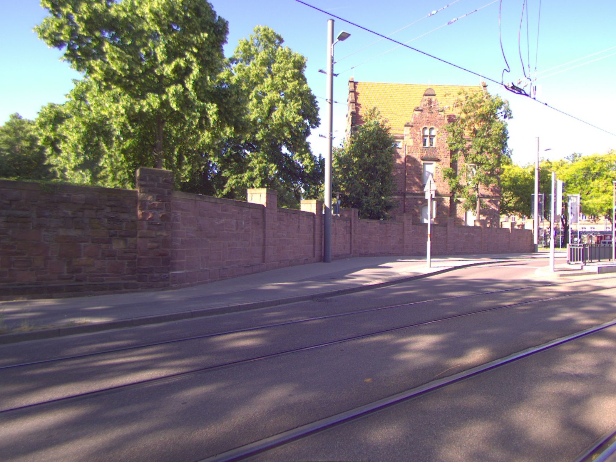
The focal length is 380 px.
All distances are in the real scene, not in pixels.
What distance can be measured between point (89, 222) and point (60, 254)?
0.84 meters

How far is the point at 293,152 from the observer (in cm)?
3227

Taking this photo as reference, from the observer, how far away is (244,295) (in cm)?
839

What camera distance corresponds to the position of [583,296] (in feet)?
30.1

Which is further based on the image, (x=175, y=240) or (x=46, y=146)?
(x=46, y=146)

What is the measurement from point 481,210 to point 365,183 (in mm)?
23284

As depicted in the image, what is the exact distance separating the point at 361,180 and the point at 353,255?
7.56 meters

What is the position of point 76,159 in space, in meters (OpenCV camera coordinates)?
(-8.79, -2.61, 15.01)

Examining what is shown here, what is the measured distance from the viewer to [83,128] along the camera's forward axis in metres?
15.3

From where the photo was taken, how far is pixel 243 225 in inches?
476

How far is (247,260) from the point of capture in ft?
40.2

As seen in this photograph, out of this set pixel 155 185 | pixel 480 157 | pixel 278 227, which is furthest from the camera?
pixel 480 157

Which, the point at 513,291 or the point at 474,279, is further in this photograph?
the point at 474,279

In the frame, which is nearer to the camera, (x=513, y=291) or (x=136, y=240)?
(x=136, y=240)

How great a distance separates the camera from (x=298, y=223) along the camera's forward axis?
15.5 meters

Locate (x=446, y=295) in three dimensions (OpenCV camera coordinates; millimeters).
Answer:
(3507, 1577, 9356)

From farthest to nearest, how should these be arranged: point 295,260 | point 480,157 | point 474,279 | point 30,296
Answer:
1. point 480,157
2. point 295,260
3. point 474,279
4. point 30,296

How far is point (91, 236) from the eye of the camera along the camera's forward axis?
8633 mm

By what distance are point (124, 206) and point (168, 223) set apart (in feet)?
3.22

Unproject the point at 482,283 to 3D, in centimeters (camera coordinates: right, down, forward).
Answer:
(542, 156, 1145)

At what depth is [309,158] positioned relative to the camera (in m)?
32.6

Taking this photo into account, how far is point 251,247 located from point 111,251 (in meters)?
4.57

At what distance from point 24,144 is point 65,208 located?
6666 centimetres
